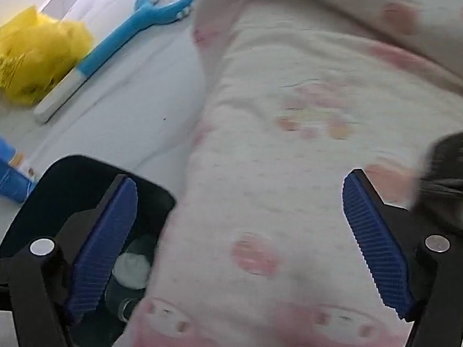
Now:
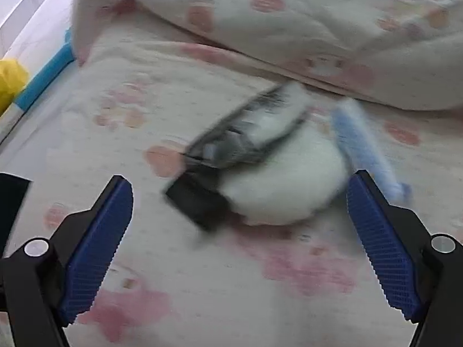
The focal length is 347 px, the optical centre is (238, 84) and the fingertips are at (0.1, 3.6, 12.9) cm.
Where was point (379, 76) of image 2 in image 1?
out of view
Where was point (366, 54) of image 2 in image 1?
out of view
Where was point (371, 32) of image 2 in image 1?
out of view
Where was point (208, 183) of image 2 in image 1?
[444, 213]
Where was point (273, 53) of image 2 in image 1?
out of view
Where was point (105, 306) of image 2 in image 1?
out of view
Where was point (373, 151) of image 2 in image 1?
out of view
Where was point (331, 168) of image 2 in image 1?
out of view
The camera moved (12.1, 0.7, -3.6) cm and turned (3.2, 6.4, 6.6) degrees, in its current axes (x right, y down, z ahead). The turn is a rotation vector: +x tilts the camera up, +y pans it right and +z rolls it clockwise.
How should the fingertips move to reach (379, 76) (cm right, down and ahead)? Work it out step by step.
In image 1: out of view, so can't triangulate
Estimated depth ≈ 22.6 cm
Right of the camera ≈ 9.8 cm
Down from the camera ≈ -0.6 cm
From the fingertips = (right, down, depth) - fingertips = (9.8, -0.6, 22.6) - (0.1, 3.6, 12.9) = (9.7, -4.2, 9.7) cm
Would closing now pinch that exact spot? no
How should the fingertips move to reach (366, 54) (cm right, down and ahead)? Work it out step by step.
In image 1: out of view, so can't triangulate
Estimated depth ≈ 22.3 cm
Right of the camera ≈ 8.6 cm
Down from the camera ≈ -2.0 cm
From the fingertips = (right, down, depth) - fingertips = (8.6, -2.0, 22.3) - (0.1, 3.6, 12.9) = (8.5, -5.6, 9.4) cm
Would closing now pinch that exact spot? no
